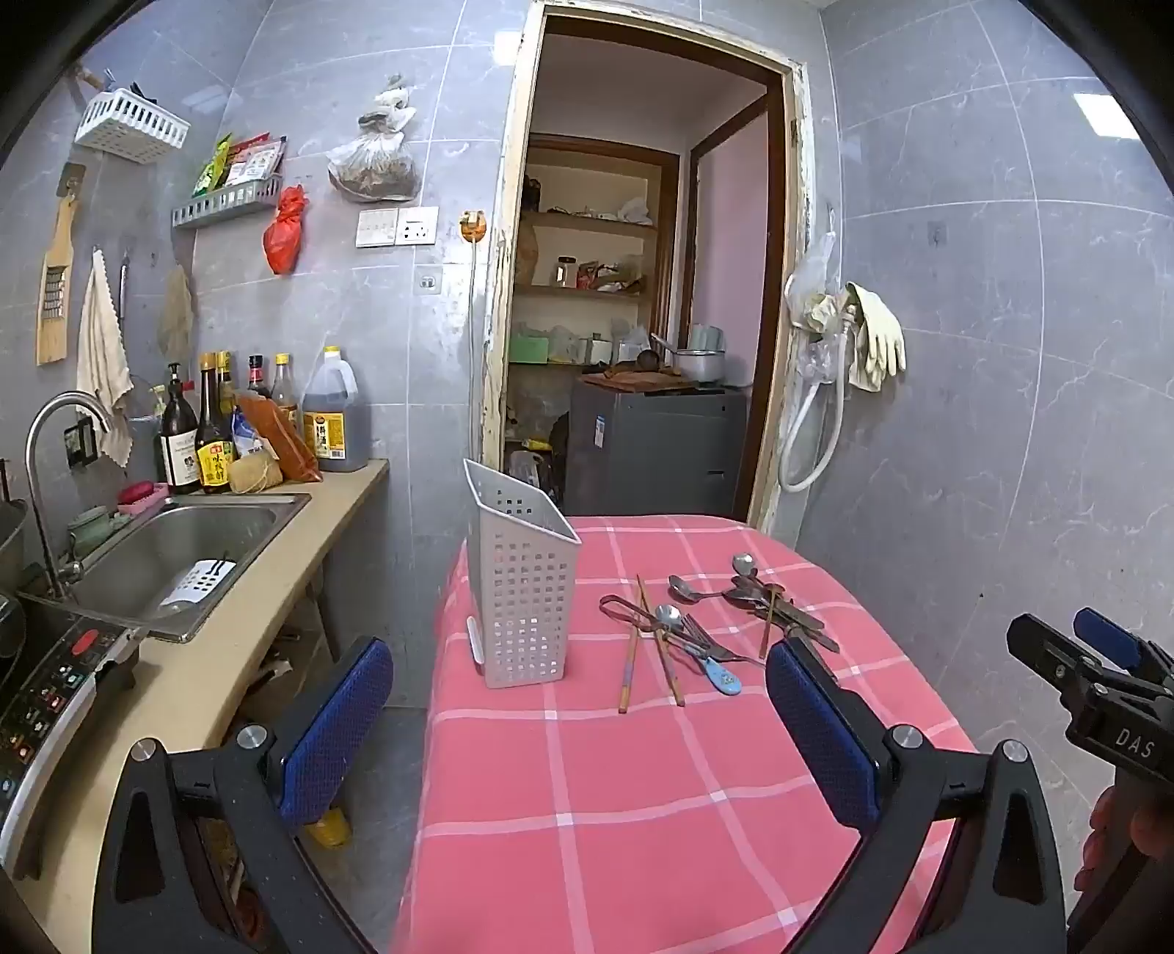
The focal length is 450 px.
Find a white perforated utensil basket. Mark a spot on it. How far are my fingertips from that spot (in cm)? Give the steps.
Where the fingertips would meet: at (579, 629), depth: about 13.1 cm
White perforated utensil basket: at (523, 548), depth: about 31.3 cm
Ahead = object depth - fingertip depth = 31.3 - 13.1 = 18.2 cm
Right of the fingertips: about -3.9 cm
Down from the fingertips: about -0.9 cm
Straight-line distance = sqrt(ahead^2 + right^2 + down^2) = sqrt(18.2^2 + (-3.9)^2 + (-0.9)^2) = 18.6 cm
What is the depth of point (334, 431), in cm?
77.3
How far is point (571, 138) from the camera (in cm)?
163.4
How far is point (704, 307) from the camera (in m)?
1.782
